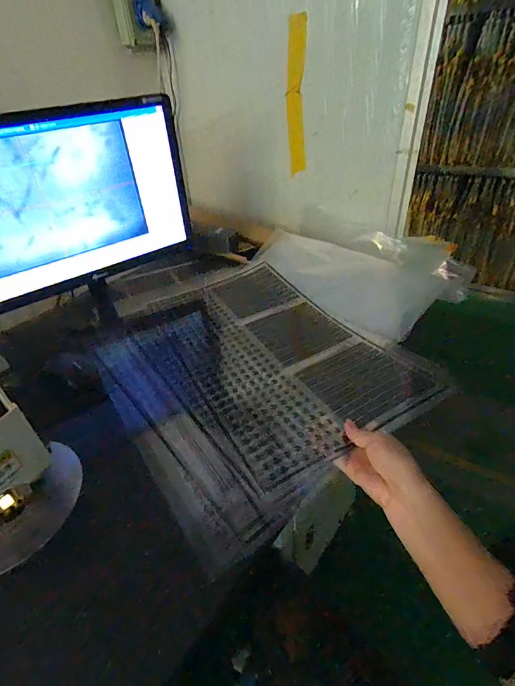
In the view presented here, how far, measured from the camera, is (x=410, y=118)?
760 mm

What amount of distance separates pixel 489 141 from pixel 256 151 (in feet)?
5.064

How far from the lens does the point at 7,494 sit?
1.479 feet

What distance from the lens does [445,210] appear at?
234.5 cm

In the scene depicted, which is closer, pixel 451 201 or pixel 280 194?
pixel 280 194

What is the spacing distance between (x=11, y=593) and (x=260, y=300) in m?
0.606

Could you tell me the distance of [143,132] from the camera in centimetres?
67.1

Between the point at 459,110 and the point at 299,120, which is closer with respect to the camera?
the point at 299,120

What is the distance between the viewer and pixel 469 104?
1946 millimetres

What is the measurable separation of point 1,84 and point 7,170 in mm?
368

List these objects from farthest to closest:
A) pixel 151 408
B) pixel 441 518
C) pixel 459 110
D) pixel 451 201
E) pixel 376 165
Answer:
1. pixel 451 201
2. pixel 459 110
3. pixel 376 165
4. pixel 151 408
5. pixel 441 518

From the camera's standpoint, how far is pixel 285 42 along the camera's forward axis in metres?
0.821

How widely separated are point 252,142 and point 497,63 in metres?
1.637

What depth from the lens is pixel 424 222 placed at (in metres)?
2.509

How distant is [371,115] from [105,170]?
1.950 ft

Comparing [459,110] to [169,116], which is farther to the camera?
[459,110]

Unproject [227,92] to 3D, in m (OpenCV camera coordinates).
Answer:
(-0.085, -0.702, 1.005)

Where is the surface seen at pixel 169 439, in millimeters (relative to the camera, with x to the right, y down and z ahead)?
(-121, 134, 495)

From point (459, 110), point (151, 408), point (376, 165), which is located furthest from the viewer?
point (459, 110)

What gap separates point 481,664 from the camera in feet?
1.102

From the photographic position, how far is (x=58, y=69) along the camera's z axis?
2.801 feet

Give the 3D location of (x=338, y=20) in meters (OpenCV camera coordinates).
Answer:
(0.171, -0.675, 0.749)

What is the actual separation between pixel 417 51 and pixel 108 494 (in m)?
0.941
